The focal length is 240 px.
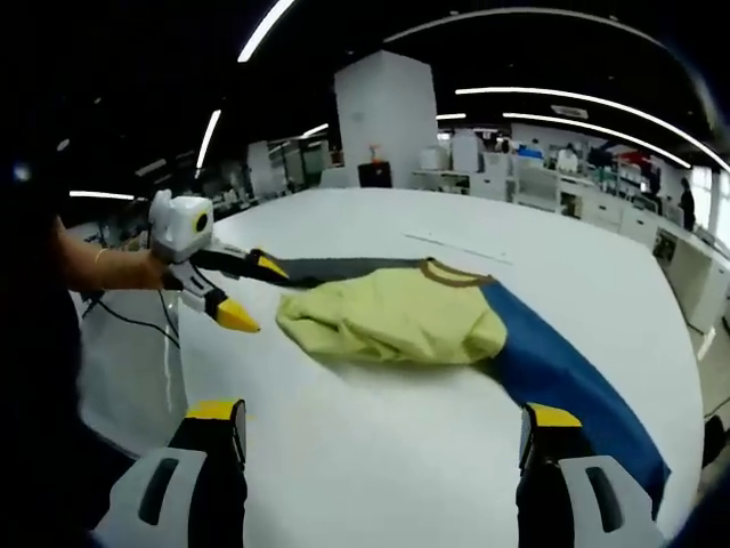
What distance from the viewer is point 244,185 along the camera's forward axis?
14.012ft

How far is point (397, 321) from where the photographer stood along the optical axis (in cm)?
26.0

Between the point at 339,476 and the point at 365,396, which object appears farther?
the point at 365,396

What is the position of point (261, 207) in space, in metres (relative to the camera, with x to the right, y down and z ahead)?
(-0.824, -0.605, 1.493)

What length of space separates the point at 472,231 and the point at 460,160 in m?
2.084

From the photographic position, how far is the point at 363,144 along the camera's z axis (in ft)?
9.275

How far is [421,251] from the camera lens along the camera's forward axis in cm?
50.8

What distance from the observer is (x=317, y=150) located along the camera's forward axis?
14.357ft

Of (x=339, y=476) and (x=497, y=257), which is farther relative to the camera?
(x=497, y=257)

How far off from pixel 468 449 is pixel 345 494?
0.365ft

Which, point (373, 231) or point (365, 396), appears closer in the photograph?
point (365, 396)

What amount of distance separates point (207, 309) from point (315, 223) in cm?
66.7

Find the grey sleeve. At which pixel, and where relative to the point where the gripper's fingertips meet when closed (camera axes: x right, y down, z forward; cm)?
(331, 270), offset (-10.6, -10.1, 35.0)

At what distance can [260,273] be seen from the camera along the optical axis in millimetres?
283

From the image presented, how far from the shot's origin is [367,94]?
2433mm

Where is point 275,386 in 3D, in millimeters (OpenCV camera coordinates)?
(-120, 109, 250)

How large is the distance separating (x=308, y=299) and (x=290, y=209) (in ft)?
3.192

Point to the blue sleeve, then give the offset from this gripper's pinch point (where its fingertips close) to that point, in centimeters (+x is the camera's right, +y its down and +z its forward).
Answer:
[570, 378], offset (19.7, 3.7, 6.1)

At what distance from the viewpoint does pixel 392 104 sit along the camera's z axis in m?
2.466
